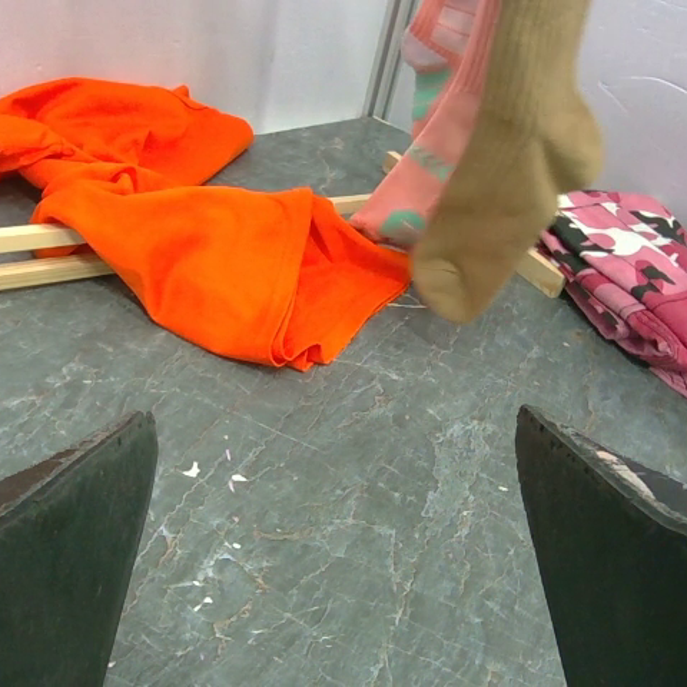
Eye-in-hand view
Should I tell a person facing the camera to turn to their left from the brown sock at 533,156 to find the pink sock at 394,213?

No.

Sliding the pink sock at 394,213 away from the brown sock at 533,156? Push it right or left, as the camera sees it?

Left.

